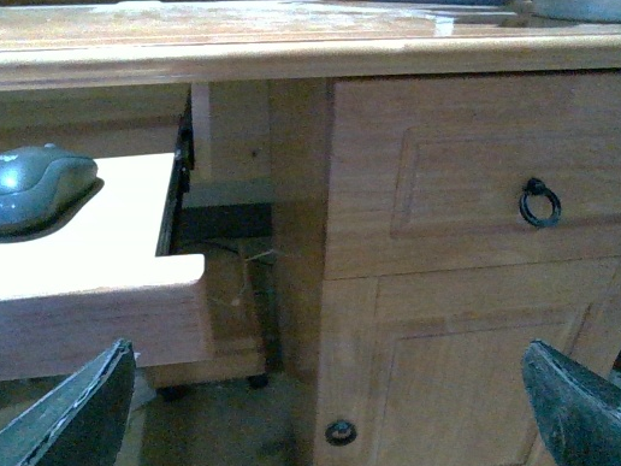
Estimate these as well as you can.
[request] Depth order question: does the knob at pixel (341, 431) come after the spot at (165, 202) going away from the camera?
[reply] Yes.
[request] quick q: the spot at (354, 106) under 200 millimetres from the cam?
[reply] No.
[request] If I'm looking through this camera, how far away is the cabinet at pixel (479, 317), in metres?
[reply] Looks like 0.571 metres.
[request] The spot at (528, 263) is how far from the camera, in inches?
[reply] 21.1 inches.
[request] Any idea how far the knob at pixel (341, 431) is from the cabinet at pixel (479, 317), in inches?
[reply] ~9.5 inches
